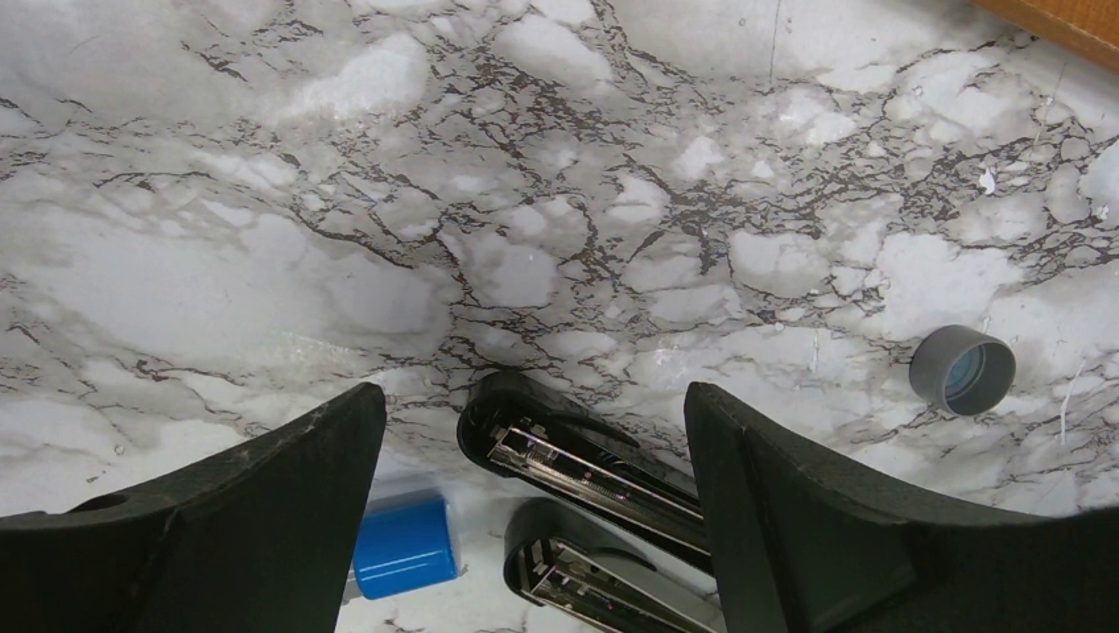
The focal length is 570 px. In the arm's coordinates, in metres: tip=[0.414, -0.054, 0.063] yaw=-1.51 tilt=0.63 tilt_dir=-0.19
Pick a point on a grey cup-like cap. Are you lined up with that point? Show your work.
Grey cup-like cap: at (961, 365)
Going straight down, the gripper lands at: (516, 342)
Offset right in the image ~ 0.177 m
Offset up in the image ~ -0.018 m
Image right, in the arm's axes = (cos(yaw), sin(yaw)) = (cos(-1.51), sin(-1.51)) = (0.061, -0.998)
Image up, in the arm's axes = (-sin(yaw), cos(yaw)) = (0.998, 0.061)
Move = offset right * image right + offset up * image up = 0.177 * (0.061, -0.998) + (-0.018) * (0.998, 0.061) = (-0.007, -0.178) m
New position = tip + move = (0.414, -0.054) + (-0.007, -0.178) = (0.407, -0.232) m
Length of the move = sqrt((-0.007)**2 + (-0.178)**2) = 0.178 m
Lined up (within 0.02 m)? 0.178 >= 0.02, so no
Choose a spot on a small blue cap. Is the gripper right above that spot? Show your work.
Small blue cap: at (401, 550)
Going straight down, the gripper lands at: (516, 342)
Offset right in the image ~ -0.041 m
Offset up in the image ~ -0.062 m
Image right, in the arm's axes = (cos(yaw), sin(yaw)) = (cos(-1.51), sin(-1.51)) = (0.061, -0.998)
Image up, in the arm's axes = (-sin(yaw), cos(yaw)) = (0.998, 0.061)
Move = offset right * image right + offset up * image up = -0.041 * (0.061, -0.998) + (-0.062) * (0.998, 0.061) = (-0.064, 0.037) m
New position = tip + move = (0.414, -0.054) + (-0.064, 0.037) = (0.350, -0.017) m
Length of the move = sqrt((-0.064)**2 + 0.037**2) = 0.074 m
Lined up (within 0.02 m)? 0.074 >= 0.02, so no
